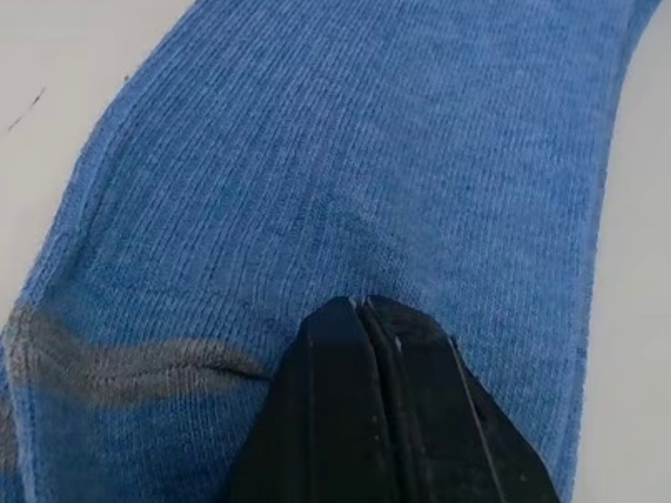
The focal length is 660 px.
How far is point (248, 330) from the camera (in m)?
0.091
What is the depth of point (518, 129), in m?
0.113
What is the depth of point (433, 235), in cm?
10.3
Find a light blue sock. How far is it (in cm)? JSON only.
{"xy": [377, 112], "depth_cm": 11.2}
